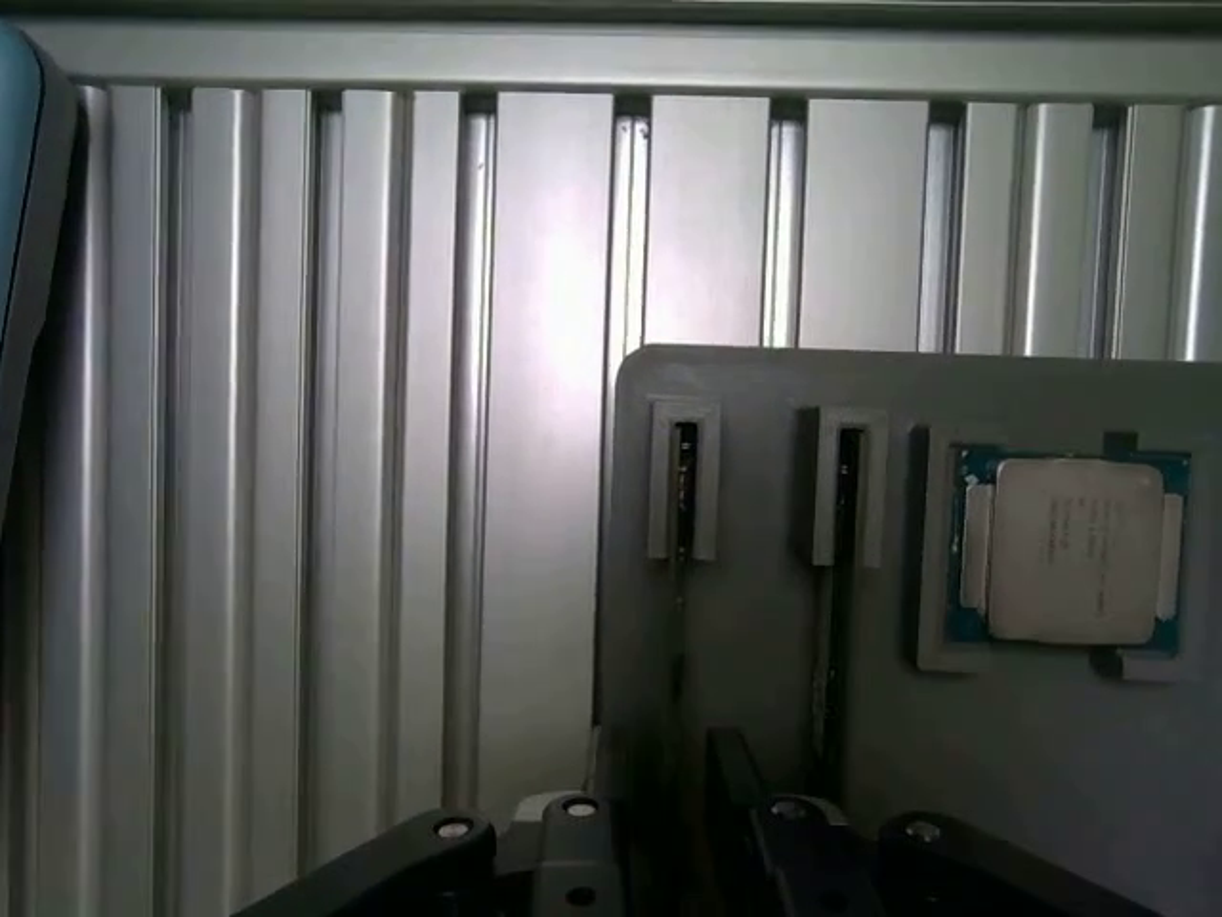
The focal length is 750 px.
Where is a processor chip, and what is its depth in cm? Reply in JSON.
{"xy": [1075, 543], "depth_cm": 16.8}
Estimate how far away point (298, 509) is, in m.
0.19
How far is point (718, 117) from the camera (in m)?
0.19
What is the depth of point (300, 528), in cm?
18.9
